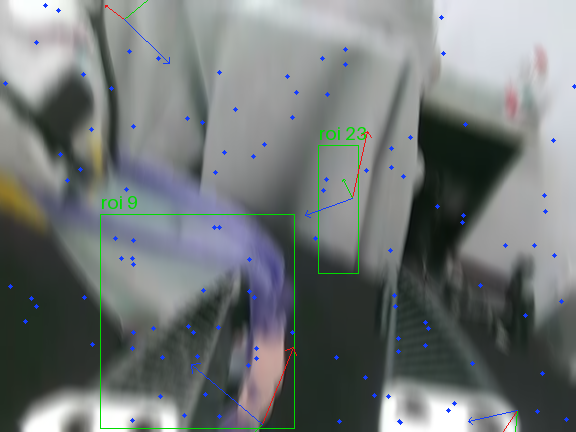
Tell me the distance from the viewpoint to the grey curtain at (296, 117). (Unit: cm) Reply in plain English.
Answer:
The distance between the lens and the grey curtain at (296, 117) is 68.8 cm.
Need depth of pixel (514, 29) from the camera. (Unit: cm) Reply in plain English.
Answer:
The distance between the lens and pixel (514, 29) is 153.0 cm.
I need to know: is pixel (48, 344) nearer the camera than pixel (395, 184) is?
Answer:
Yes
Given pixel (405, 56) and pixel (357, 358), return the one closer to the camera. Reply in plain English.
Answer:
Between pixel (405, 56) and pixel (357, 358), the one more in the foreground is pixel (357, 358).
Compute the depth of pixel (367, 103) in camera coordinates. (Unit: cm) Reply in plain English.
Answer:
The range from the camera to pixel (367, 103) is 64.1 cm.
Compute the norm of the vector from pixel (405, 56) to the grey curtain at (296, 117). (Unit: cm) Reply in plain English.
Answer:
In the real scene, pixel (405, 56) and the grey curtain at (296, 117) are separated by 19.4 cm, point to point.
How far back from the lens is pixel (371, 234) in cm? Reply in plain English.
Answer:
The range from the camera to pixel (371, 234) is 69.1 cm.
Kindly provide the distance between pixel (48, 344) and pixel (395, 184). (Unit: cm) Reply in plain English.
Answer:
Measured in 3D, the distance from pixel (48, 344) to pixel (395, 184) is 52.9 cm.
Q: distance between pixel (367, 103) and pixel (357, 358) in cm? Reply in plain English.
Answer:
The estimated distance from pixel (357, 358) to pixel (367, 103) is 40.8 cm.
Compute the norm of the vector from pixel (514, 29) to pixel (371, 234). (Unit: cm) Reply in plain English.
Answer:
The actual distance between pixel (514, 29) and pixel (371, 234) is close to 131.3 cm.
